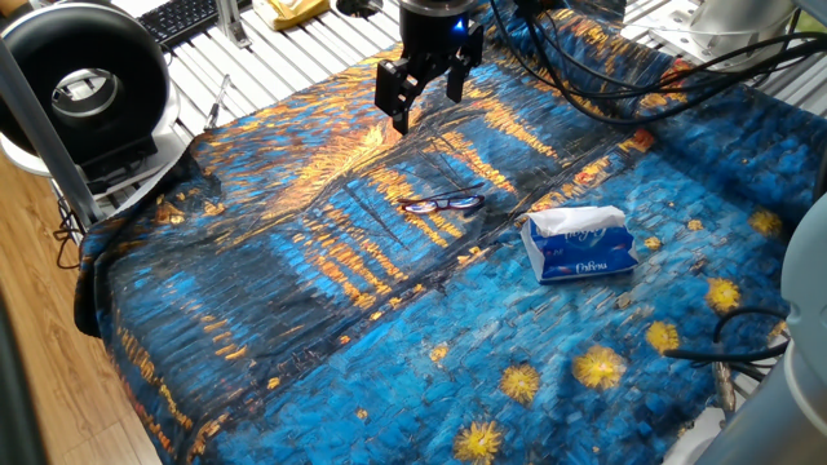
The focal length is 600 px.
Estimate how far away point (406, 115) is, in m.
0.696
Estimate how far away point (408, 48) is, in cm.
63.7
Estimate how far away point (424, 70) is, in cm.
65.9
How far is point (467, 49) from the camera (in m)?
0.728
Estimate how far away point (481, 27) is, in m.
0.686
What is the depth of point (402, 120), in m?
0.702
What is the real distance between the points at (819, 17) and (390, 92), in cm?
39.6
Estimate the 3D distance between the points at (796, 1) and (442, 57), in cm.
37.1
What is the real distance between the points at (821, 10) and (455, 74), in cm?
42.9
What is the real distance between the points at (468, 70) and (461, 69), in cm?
2.1
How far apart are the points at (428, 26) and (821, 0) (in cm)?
34.9
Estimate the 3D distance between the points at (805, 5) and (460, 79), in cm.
41.2
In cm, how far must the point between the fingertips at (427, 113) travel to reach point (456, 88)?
4.8
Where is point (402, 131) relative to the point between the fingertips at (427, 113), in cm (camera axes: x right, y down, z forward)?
-3.0, 2.7, -2.7
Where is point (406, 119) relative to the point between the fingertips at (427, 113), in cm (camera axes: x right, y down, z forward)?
-2.5, 1.6, -4.1
